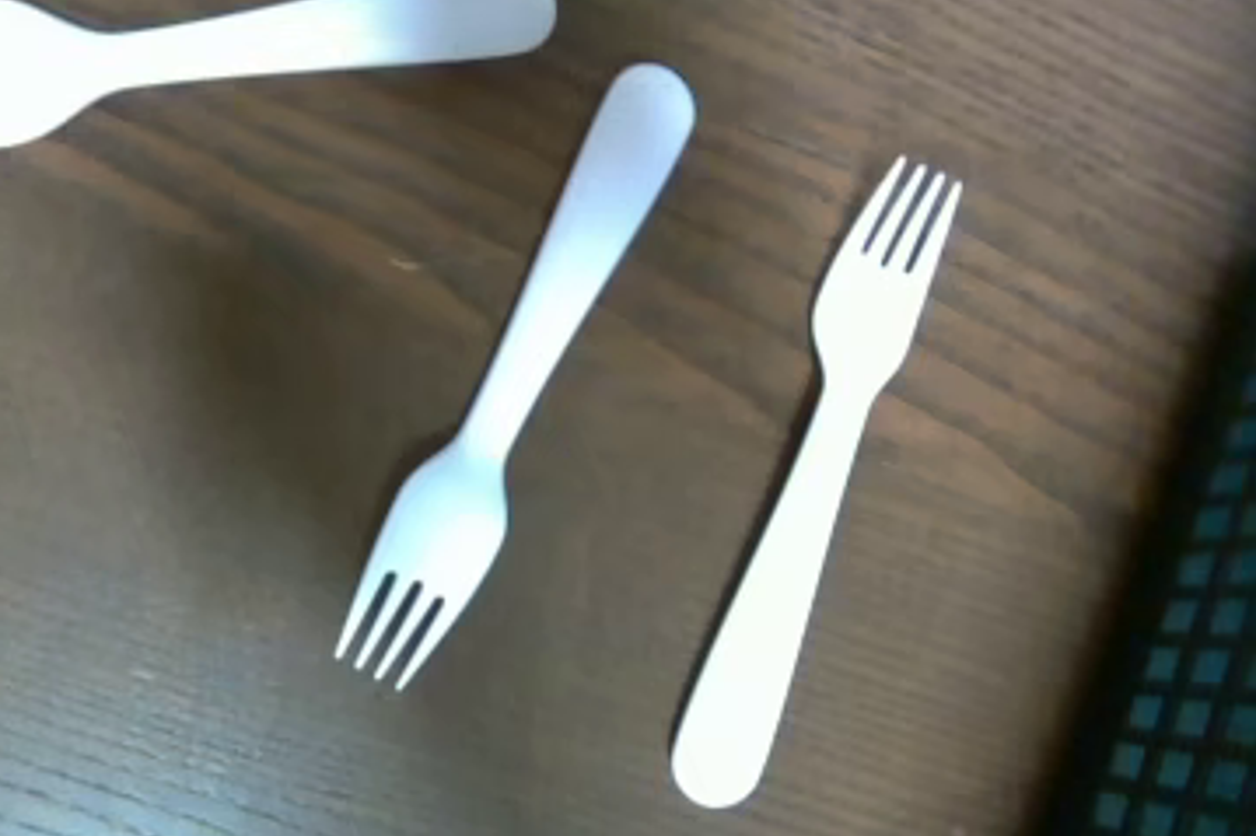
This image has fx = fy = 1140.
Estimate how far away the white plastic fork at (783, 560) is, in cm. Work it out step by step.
Actual size ~ 16.9 cm
Edges: (703, 802), (916, 165)
Size in the image = sqrt((916 - 703)**2 + (802 - 165)**2) = 672 px
Distance = focal length * actual size / size in the image = 1140 * 16.9 / 672 = 28.7 cm
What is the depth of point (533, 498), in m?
0.268
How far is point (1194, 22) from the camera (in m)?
0.304
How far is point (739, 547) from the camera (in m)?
0.276
